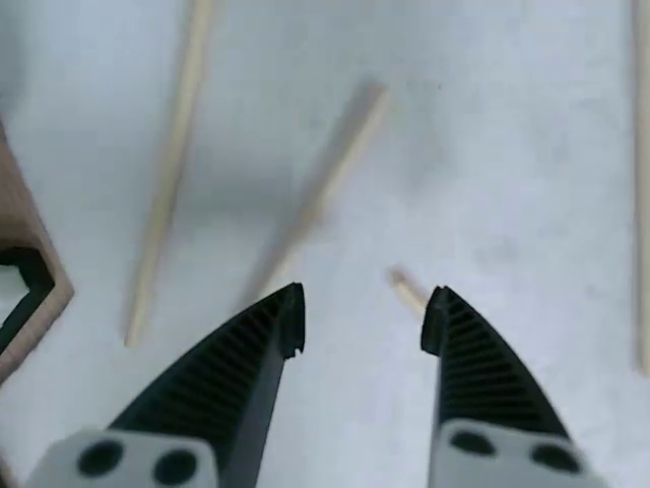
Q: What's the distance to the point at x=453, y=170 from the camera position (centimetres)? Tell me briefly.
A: Estimated at 18.0 cm.
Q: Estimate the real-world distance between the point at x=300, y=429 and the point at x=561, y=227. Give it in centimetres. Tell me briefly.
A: ~13.8 cm
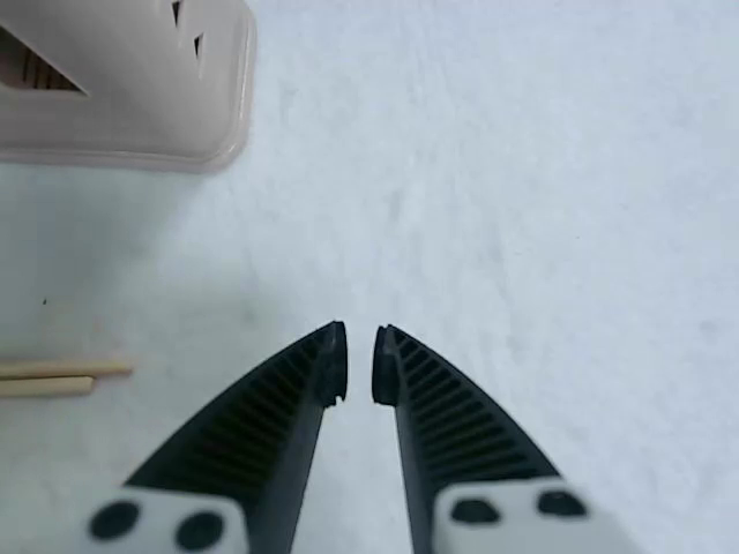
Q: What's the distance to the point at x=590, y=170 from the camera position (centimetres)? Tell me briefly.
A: Estimated at 19.3 cm.
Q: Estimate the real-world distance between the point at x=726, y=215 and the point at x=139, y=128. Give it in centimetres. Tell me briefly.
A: ~20.5 cm
